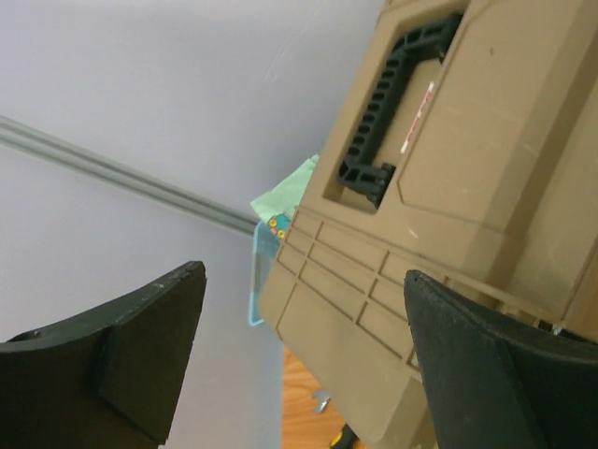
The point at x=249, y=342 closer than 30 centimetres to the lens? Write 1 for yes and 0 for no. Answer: 0
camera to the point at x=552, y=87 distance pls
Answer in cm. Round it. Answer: 19
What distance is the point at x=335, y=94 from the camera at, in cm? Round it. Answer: 54
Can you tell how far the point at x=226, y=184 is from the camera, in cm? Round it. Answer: 72
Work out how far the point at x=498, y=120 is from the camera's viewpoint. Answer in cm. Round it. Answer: 20
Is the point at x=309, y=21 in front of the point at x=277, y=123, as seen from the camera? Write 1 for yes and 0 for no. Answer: 1
